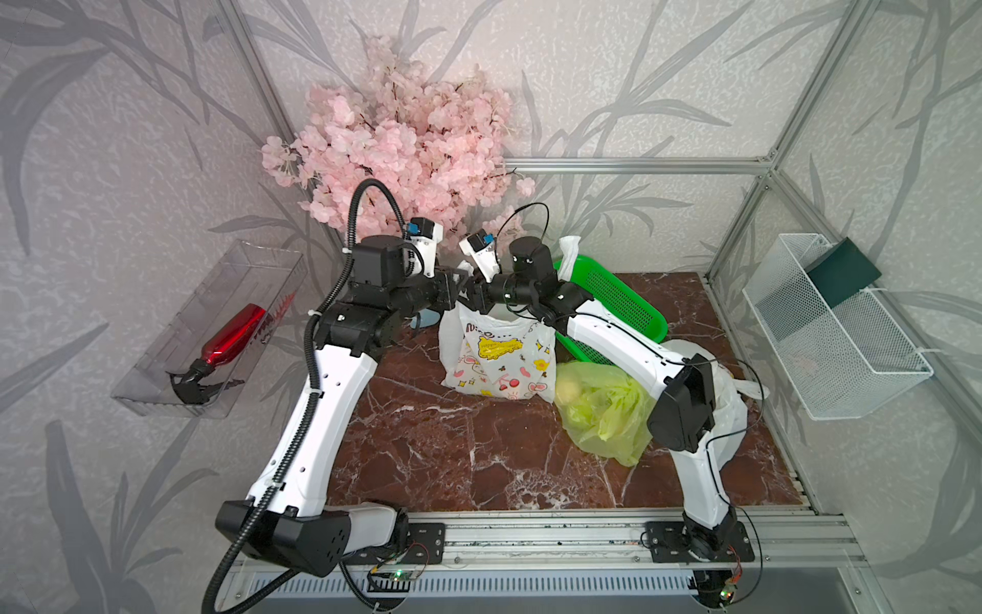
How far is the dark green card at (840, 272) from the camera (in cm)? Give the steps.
Edge pixels: (825, 252), (856, 292)
Actual span ≈ 9.9 cm
Apparent span = √((856 - 825)² + (292 - 252)²) = 51 px
Focal length ≈ 380 px
Depth = focal length × actual span / apparent span = 380 × 9.9 / 51 = 73.8 cm
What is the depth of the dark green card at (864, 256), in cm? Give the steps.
Edge pixels: (847, 237), (882, 274)
Actual span ≈ 9.4 cm
Apparent span = √((882 - 847)² + (274 - 237)²) = 51 px
Depth = focal length × actual span / apparent span = 380 × 9.4 / 51 = 70.0 cm
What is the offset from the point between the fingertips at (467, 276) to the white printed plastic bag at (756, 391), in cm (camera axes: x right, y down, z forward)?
66.7, 25.9, 20.9
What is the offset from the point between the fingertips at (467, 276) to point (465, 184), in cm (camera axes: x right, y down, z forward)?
-1.2, -18.8, 5.9
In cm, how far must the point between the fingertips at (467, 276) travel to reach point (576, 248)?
22.7
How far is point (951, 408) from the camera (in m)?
0.563
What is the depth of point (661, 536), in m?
0.755
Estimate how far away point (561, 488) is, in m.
0.822
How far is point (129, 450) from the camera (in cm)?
55.8
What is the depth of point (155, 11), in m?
0.591
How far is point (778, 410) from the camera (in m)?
0.972
